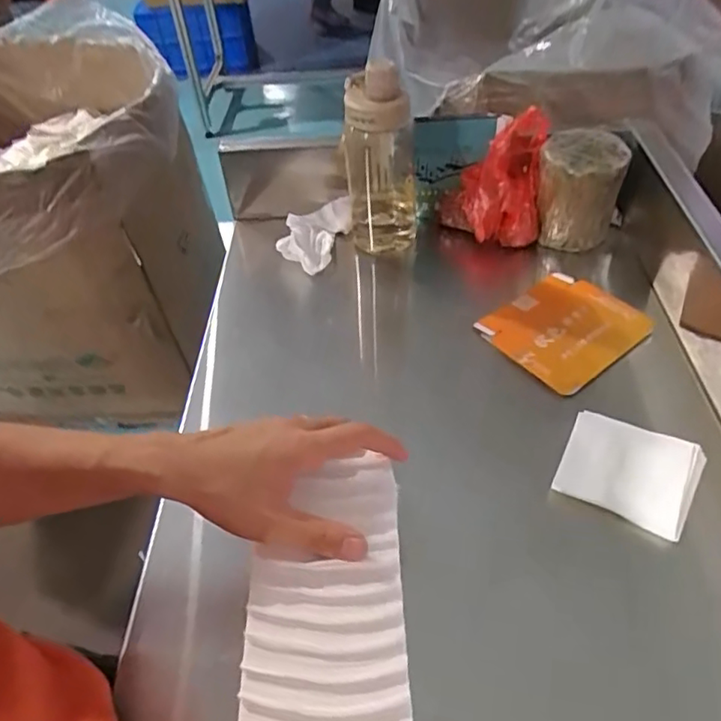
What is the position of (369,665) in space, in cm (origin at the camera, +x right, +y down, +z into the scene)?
(0.5, 17.3, 33.6)

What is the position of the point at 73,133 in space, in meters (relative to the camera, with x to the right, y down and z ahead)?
(-0.735, -0.581, 1.514)

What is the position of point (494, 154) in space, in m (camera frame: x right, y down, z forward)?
(0.155, -0.239, 0.686)

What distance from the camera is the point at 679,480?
1.592ft

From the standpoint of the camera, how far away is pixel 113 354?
1.353m

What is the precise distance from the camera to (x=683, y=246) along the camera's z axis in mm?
689

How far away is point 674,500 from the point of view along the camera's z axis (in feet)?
1.562

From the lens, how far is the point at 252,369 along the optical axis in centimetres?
81.7

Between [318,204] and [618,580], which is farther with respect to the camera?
[318,204]

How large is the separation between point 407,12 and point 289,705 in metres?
1.263

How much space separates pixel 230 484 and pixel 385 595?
0.384 ft

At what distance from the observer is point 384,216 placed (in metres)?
0.738

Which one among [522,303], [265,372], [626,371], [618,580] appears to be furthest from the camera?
[265,372]

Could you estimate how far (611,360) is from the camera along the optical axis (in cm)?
59.0

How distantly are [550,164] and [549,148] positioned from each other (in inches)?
1.68

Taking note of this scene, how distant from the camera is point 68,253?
1.143m

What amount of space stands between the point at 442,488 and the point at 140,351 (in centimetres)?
103.4

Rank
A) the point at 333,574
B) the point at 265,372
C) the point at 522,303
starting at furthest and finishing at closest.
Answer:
1. the point at 265,372
2. the point at 522,303
3. the point at 333,574

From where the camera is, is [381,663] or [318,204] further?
[318,204]

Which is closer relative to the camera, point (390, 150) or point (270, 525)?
point (270, 525)

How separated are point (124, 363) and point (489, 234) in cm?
97.3

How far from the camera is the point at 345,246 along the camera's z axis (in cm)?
77.0

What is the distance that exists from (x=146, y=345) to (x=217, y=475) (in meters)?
1.111
